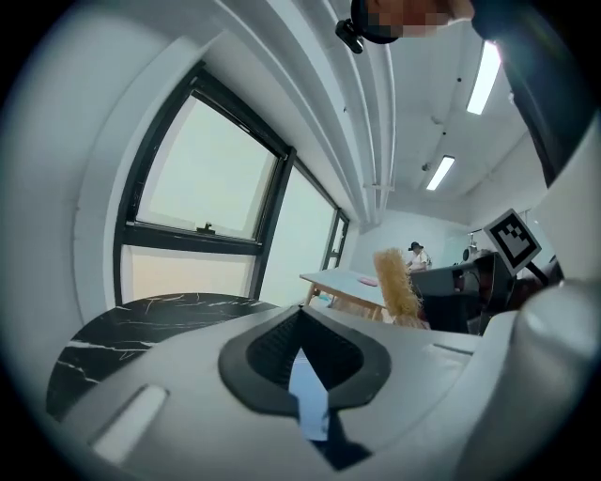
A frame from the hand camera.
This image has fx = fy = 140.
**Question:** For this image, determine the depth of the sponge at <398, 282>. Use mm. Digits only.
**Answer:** 142

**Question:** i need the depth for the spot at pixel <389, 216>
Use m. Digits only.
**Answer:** 3.624

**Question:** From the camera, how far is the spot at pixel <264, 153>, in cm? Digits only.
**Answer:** 98.5

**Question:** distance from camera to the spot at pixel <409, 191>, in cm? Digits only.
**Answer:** 353.4

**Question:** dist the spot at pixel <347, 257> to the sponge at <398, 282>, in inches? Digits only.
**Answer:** 134.9

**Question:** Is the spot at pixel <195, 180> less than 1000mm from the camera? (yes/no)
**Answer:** yes

